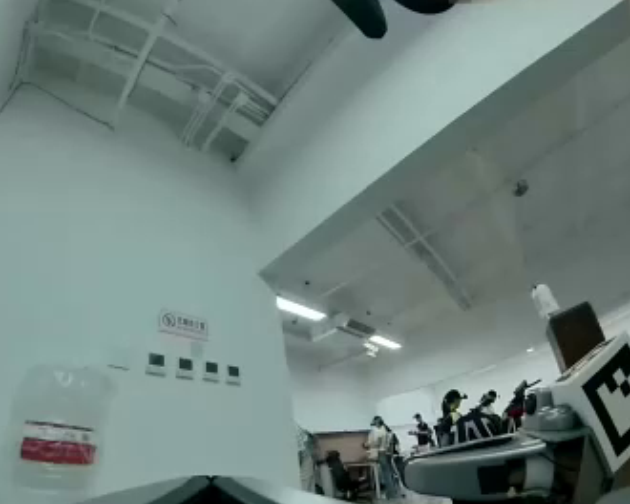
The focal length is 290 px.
**How far does the camera sit from the spot at pixel <218, 377>?**
around 1.18 metres

**Checking: how far is the spot at pixel <193, 493> from the spot at pixel <42, 331>?**
around 1.09 metres

**Distance of the spot at pixel <277, 98> from the lens?**
around 2.38 metres

